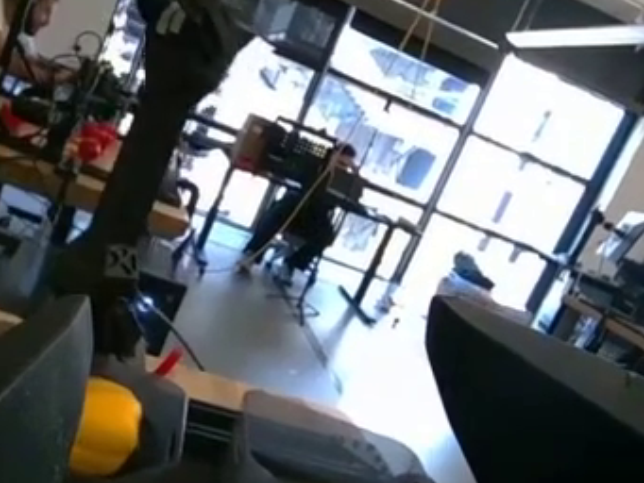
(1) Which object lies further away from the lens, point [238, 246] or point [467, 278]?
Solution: Point [467, 278]
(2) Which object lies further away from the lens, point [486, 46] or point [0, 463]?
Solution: Point [486, 46]
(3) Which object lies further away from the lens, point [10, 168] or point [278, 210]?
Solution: Point [278, 210]
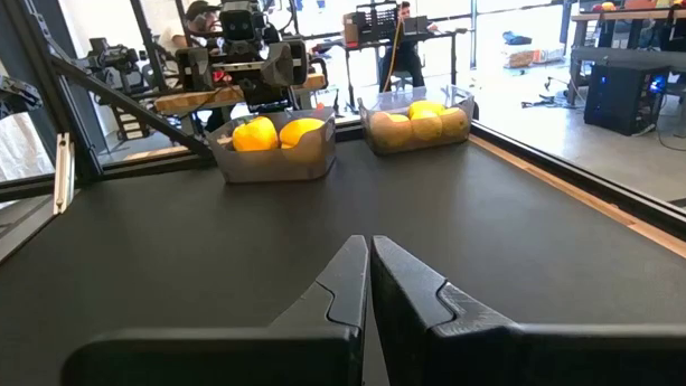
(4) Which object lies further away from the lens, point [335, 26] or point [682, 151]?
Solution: Point [335, 26]
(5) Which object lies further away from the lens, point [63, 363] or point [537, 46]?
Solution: Point [537, 46]
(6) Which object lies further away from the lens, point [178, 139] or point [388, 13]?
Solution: Point [388, 13]
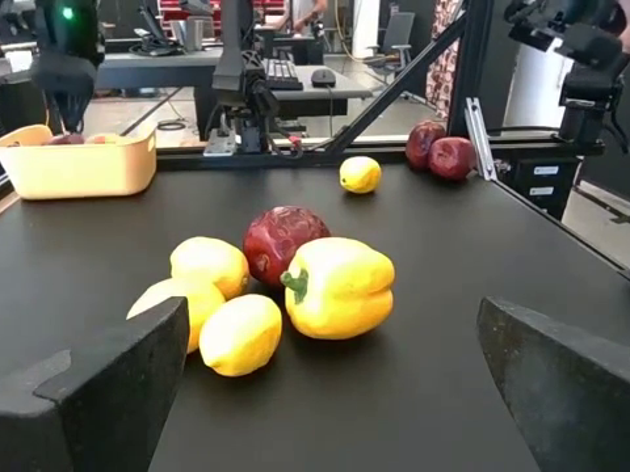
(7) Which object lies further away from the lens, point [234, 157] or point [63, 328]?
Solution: Point [234, 157]
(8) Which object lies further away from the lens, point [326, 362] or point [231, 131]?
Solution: Point [231, 131]
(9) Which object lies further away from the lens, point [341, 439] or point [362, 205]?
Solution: Point [362, 205]
